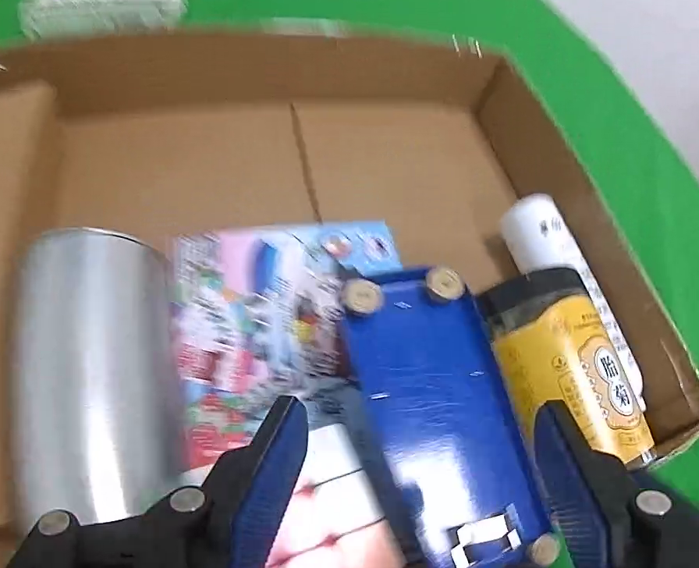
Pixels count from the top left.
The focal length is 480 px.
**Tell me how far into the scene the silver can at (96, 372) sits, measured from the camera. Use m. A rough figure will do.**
0.16 meters

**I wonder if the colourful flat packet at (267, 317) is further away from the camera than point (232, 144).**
no

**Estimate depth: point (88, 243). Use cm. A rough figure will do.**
18 centimeters

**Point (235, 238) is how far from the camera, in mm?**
249 millimeters

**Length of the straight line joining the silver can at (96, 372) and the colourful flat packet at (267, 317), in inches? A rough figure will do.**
4 inches

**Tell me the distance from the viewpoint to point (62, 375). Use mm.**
151 millimeters

